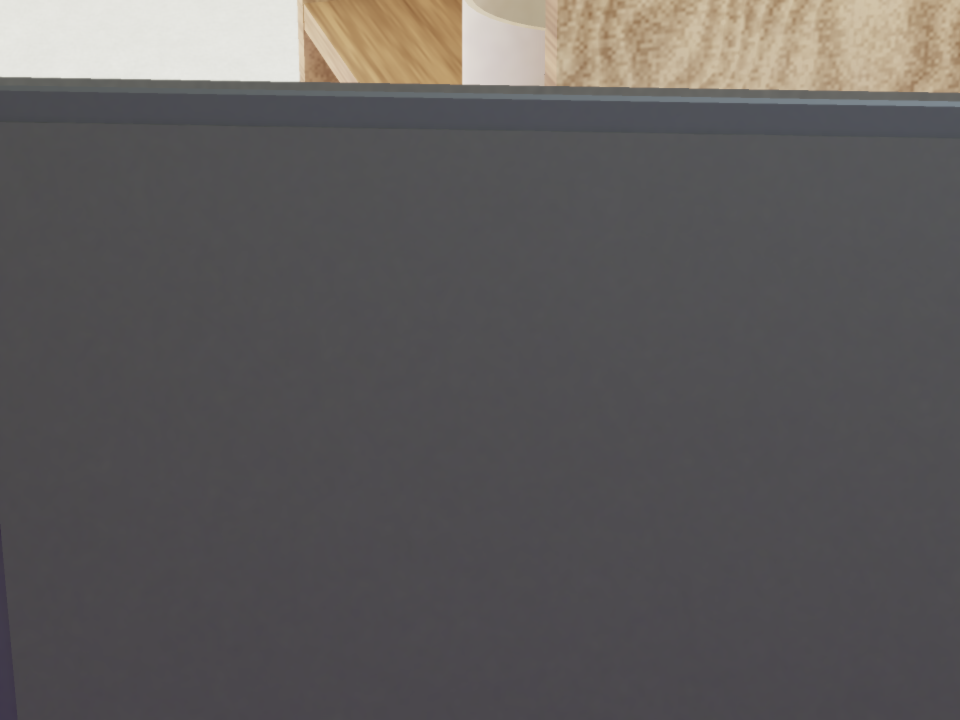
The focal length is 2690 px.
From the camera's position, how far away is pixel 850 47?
0.886 m

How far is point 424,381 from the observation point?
0.681m

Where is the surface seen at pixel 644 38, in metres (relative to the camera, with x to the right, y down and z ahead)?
(0.053, -0.104, 0.865)

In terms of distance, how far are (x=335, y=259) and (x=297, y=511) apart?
0.239ft

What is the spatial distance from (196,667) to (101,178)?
0.142 m

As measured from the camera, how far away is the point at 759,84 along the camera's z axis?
2.898ft

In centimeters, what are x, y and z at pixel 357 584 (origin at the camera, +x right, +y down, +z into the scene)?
(-3.2, 5.9, 70.8)

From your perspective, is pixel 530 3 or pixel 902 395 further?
pixel 530 3

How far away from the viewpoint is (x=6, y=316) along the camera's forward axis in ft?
2.227

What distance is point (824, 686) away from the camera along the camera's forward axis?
2.347 feet

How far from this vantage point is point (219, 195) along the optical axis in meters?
0.661

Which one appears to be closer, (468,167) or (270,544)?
(468,167)

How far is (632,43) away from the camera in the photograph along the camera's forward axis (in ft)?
2.836

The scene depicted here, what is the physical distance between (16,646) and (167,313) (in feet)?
0.360

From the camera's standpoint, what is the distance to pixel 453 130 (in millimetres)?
651

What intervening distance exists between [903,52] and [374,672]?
30.5cm

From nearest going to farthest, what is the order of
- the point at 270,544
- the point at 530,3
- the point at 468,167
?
1. the point at 468,167
2. the point at 270,544
3. the point at 530,3

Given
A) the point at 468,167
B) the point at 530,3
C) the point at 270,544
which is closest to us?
the point at 468,167

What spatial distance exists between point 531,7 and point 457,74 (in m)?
0.113

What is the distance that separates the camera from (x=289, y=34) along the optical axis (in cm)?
470.7

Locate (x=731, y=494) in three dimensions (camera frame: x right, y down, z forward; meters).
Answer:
(0.065, 0.035, 0.691)

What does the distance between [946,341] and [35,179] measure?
0.753ft
